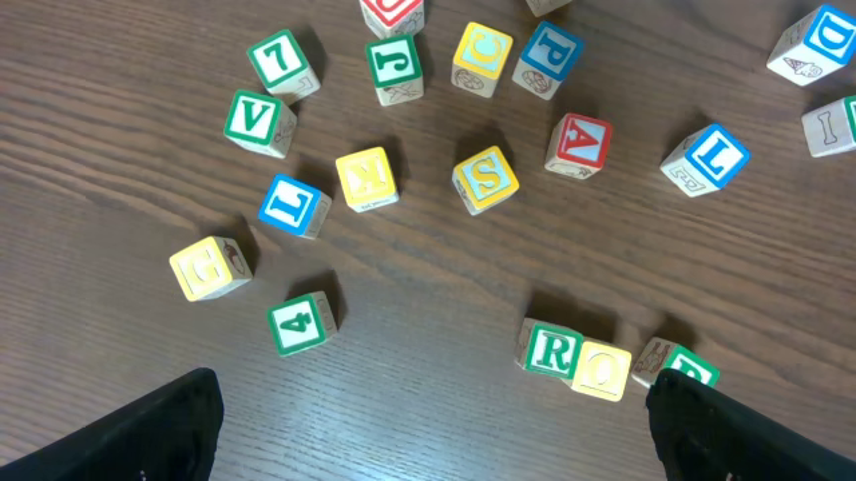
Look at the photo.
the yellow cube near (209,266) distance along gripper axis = 0.152 m
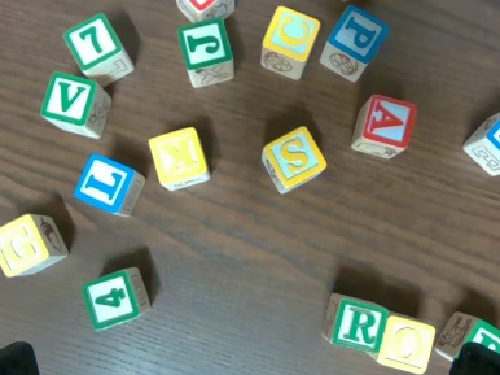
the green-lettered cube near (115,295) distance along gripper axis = 0.137 m
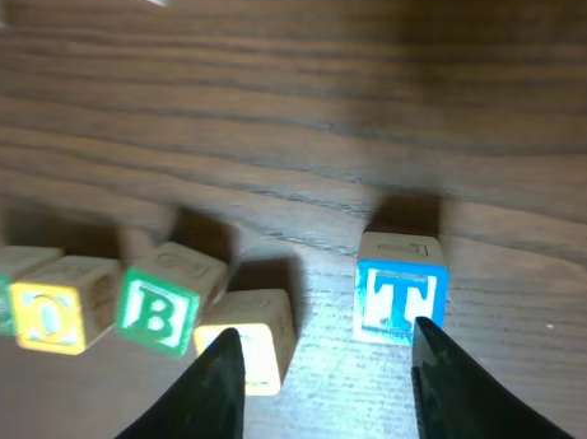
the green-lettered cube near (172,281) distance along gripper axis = 0.057 m
